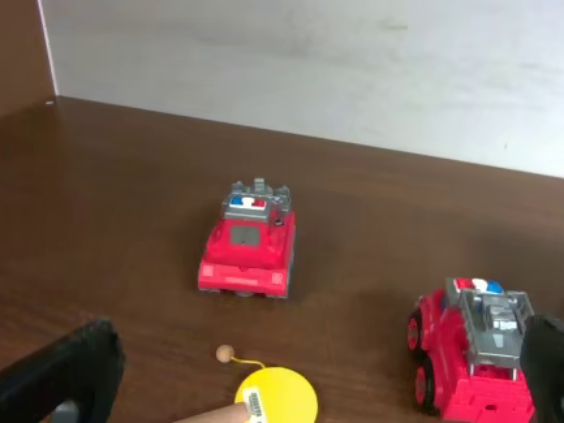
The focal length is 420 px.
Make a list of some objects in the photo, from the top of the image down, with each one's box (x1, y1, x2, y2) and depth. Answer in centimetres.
- red toy truck: [198, 178, 296, 298], 30.8 cm
- red toy truck: [408, 279, 534, 423], 23.8 cm
- yellow paddle toy: [216, 345, 318, 423], 25.2 cm

